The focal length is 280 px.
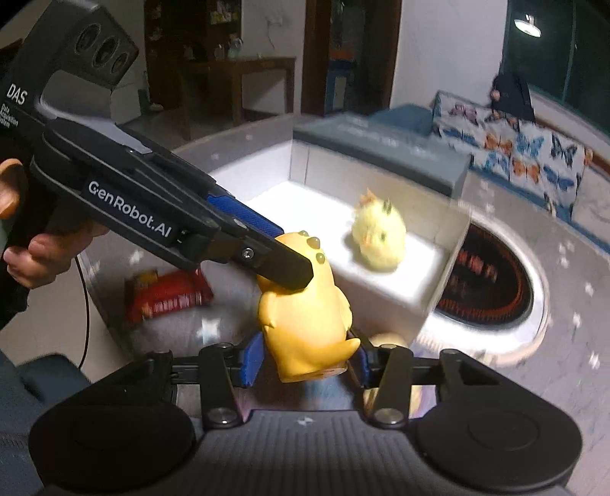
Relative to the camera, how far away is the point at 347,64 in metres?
2.877

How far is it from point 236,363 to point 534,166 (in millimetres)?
1974

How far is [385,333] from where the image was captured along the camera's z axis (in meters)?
0.217

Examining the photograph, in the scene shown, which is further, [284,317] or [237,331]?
[237,331]

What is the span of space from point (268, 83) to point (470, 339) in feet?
9.517

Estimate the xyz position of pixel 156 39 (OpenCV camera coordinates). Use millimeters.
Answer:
(-2157, -3291, 2766)

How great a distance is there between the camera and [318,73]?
2217mm

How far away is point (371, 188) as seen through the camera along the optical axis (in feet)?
1.184

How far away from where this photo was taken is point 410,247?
0.335 metres

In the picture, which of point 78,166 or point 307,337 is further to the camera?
point 307,337

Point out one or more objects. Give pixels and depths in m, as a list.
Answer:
- white box (381,301): 0.203 m
- red snack packet (167,298): 0.238 m
- yellow plush chick (377,237): 0.282 m

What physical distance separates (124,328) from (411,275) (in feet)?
1.005

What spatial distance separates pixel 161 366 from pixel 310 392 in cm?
15.4

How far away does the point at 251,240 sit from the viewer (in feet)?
0.368

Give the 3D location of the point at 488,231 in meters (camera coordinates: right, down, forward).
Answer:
(0.297, -0.051, 0.385)

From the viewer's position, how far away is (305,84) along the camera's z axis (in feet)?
7.351

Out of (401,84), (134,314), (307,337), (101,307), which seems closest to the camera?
(307,337)

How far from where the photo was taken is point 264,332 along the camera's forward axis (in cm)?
13.6
